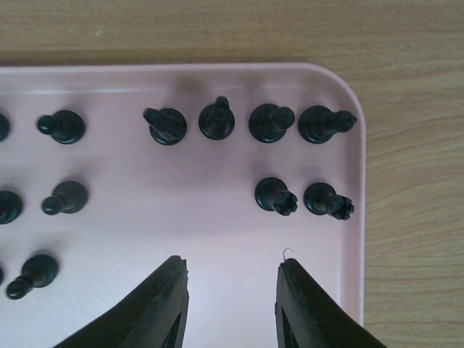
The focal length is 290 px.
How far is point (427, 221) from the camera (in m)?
0.169
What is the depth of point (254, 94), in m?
0.143
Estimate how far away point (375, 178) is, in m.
0.161
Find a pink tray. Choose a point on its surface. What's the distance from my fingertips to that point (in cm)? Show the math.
Where the fingertips would meet: at (235, 274), depth ≈ 9.5 cm
Pink tray: at (163, 202), depth ≈ 14.4 cm
Ahead = object depth - fingertip depth = 14.4 - 9.5 = 4.9 cm
Right of the fingertips ≈ -3.6 cm
Down from the fingertips ≈ -1.9 cm
Total distance = sqrt(ahead^2 + right^2 + down^2) = sqrt(4.9^2 + (-3.6)^2 + (-1.9)^2) = 6.4 cm
